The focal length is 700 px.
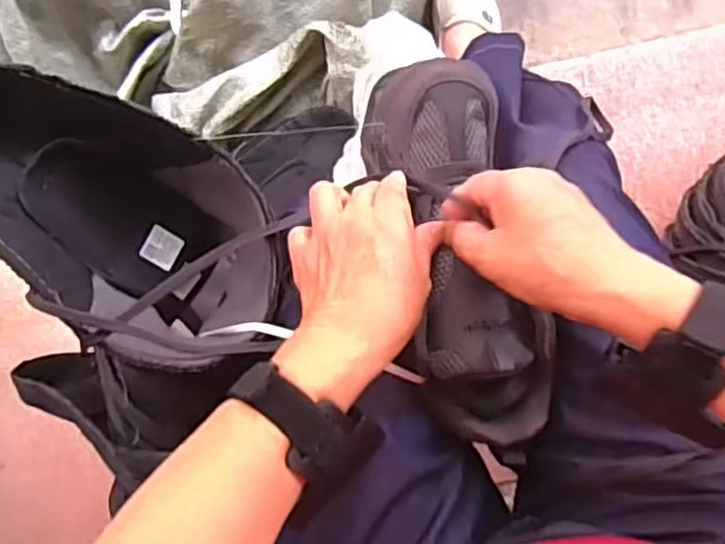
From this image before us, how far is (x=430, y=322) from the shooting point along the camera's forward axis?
0.43m

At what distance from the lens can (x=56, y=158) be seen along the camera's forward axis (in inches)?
17.52

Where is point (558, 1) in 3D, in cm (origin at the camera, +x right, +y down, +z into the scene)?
(25.1, -34.8, 89.9)

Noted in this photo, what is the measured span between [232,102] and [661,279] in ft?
1.85

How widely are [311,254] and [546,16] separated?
2.131 ft

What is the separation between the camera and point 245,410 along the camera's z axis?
32.5 centimetres

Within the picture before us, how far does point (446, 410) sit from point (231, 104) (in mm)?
465

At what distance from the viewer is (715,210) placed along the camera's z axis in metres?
0.76

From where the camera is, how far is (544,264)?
1.130ft

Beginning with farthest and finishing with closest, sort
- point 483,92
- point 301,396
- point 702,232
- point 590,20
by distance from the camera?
point 590,20
point 702,232
point 483,92
point 301,396

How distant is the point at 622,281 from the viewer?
1.078 ft

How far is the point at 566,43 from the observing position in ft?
2.95

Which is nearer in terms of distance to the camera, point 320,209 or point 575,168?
point 320,209

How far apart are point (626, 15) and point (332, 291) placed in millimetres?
724

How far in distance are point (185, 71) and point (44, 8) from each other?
0.16 meters

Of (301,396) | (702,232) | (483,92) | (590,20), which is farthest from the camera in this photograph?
(590,20)

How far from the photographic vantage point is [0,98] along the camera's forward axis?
0.41 m

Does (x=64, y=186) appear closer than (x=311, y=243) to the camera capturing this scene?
No

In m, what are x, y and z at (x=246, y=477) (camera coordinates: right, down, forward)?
(-0.051, 0.090, 0.307)

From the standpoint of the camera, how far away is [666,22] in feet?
2.96

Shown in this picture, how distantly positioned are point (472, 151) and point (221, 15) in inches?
16.28

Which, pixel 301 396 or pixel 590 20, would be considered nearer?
pixel 301 396

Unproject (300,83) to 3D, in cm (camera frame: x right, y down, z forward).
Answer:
(-7.0, -21.3, 79.0)
